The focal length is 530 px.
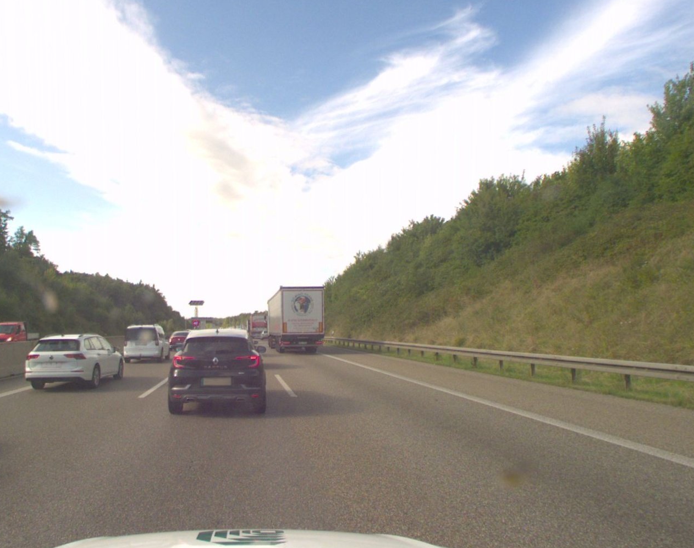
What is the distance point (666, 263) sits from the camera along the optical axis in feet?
84.3

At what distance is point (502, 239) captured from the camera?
48150mm

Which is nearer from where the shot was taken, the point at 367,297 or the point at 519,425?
the point at 519,425

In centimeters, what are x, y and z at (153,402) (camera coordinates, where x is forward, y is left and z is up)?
(1040, 407, -266)

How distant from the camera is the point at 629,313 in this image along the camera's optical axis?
868 inches

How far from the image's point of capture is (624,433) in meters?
8.28

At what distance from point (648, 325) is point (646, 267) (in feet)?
16.2

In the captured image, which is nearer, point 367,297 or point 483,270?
point 483,270

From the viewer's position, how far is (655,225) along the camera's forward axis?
29.5 m

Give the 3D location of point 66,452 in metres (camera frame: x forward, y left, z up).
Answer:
(5.90, 3.49, -2.18)

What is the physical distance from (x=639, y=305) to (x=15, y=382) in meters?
21.8

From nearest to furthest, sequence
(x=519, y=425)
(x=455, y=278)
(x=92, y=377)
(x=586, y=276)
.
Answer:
(x=519, y=425) → (x=92, y=377) → (x=586, y=276) → (x=455, y=278)

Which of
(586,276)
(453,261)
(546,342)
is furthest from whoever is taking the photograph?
(453,261)

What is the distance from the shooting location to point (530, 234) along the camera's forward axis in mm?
39170

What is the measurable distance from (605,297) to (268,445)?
21669 millimetres

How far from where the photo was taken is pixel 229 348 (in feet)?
29.7

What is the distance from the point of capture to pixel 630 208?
36.4 metres

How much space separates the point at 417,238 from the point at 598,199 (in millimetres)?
34373

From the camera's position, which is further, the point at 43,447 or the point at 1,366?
the point at 1,366

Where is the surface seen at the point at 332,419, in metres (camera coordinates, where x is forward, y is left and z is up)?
(8.86, 0.29, -2.41)

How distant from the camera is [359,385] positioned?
1428 centimetres

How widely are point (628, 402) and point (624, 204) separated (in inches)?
1115

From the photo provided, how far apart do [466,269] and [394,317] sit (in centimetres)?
857
